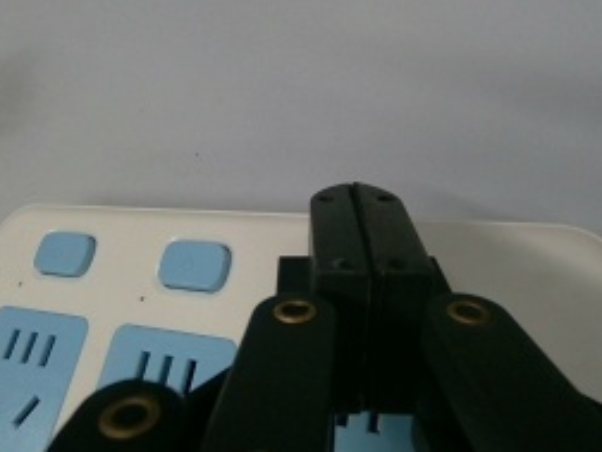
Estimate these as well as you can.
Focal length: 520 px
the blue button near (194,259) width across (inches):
0.5
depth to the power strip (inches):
5.1
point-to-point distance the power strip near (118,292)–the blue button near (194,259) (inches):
0.9
